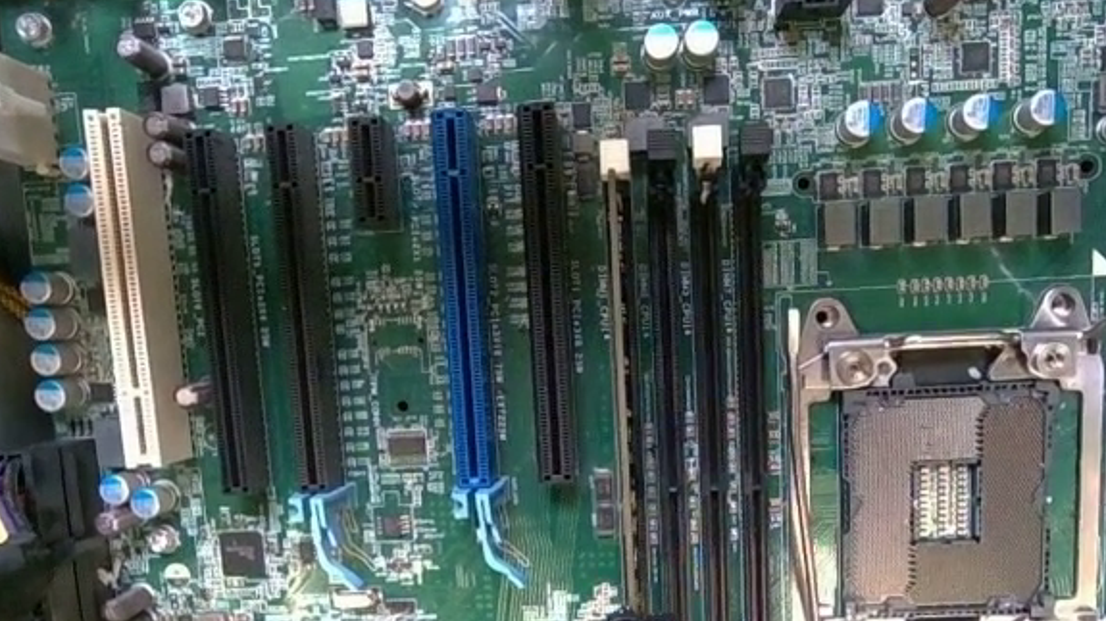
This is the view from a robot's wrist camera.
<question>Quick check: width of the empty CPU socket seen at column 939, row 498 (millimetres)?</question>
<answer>48</answer>
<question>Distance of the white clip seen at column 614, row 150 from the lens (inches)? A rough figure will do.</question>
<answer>6</answer>
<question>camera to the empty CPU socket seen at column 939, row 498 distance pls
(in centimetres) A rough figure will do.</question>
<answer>19</answer>
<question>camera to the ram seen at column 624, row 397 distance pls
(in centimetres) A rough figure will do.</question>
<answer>19</answer>
